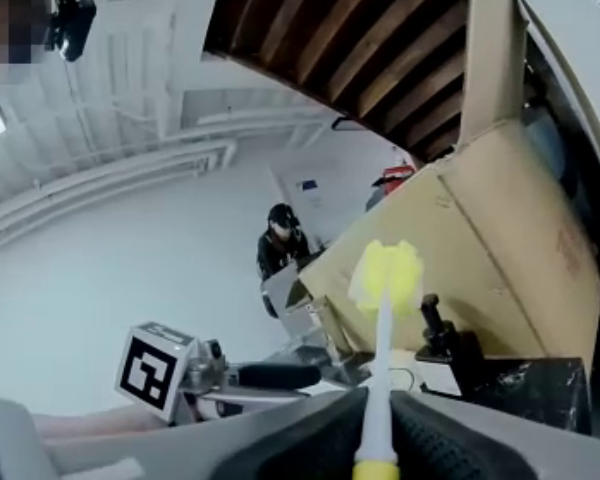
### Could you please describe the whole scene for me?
A gripper in the foreground holds a white stick with a fluffy yellow head, pointing into a white-walled room. Large brown cardboard stands on the right, and a cube with a black-and-white square marker is on the lower left. A person in dark clothes and a dark cap is in the background, beneath a ceiling with white pipes.

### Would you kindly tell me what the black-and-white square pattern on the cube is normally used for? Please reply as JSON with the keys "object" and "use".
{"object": "black-and-white square marker", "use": "helping a camera track position and orientation"}

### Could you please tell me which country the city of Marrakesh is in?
Marrakesh is in Morocco.

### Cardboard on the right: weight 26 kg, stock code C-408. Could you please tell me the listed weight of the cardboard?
The listed weight of the cardboard is 26 kg.

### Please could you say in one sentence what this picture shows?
It shows a wrist or gripper camera's view of a yellow-headed tool with a white handle held between dark gripper fingers, with cardboard and a person in the room beyond.

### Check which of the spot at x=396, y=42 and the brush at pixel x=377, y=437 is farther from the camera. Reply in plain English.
Comparing the spot at x=396, y=42 with the brush at pixel x=377, y=437, the object at greater depth is the spot at x=396, y=42.

